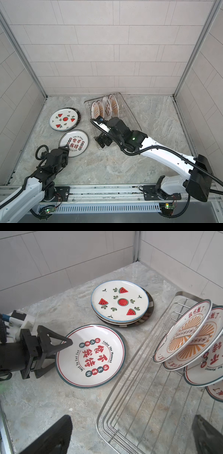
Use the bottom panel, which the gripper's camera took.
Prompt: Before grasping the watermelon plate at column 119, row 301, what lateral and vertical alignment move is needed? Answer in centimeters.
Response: left: 2.6 cm and up: 3.3 cm

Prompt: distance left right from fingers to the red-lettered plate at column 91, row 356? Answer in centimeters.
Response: left: 10.8 cm

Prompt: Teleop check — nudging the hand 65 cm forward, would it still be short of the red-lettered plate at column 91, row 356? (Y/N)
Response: N

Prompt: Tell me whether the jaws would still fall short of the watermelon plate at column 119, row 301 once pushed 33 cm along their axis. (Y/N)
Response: Y

